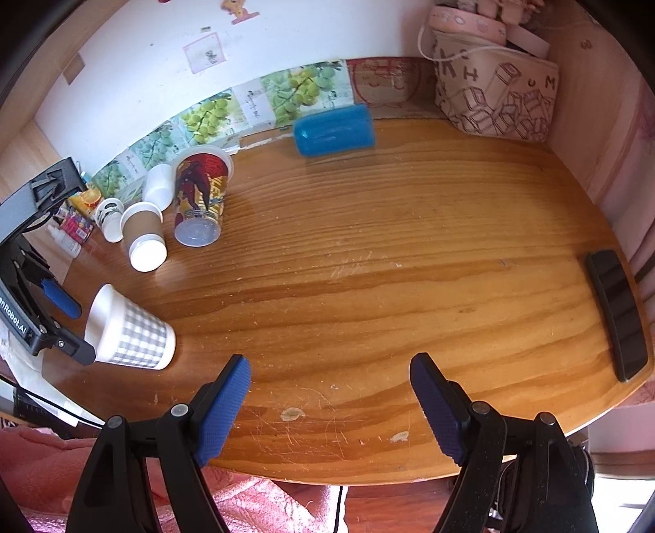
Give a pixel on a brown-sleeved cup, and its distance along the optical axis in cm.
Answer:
[144, 238], 24.5 cm

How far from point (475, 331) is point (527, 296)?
0.07 metres

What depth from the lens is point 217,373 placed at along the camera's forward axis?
20.2 centimetres

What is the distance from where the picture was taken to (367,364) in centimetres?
18.4

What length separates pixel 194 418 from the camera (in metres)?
0.07

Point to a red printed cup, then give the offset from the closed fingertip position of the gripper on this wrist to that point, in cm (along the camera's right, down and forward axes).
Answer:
[199, 201], offset (-14.4, -13.2, 10.7)

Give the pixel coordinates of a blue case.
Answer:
[334, 129]

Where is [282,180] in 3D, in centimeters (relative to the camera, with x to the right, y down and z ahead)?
(-6.5, -14.3, 30.5)

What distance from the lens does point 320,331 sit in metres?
0.20

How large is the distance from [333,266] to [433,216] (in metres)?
0.12

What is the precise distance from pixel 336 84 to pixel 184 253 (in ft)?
1.26

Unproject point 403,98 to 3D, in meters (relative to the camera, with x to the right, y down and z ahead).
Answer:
(0.137, -0.364, 0.366)

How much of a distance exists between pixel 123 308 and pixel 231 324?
4.06 inches

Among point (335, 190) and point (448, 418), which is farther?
point (335, 190)

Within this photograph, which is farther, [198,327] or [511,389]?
[198,327]

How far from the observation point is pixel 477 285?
19.4 centimetres

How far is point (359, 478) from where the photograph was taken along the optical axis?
14.5cm

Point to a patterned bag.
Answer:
(495,98)

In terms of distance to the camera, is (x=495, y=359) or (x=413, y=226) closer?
(x=495, y=359)

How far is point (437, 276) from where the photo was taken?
20.6 cm

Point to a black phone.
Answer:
(617,315)

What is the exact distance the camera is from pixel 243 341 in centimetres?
21.2

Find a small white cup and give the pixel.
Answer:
(110,217)
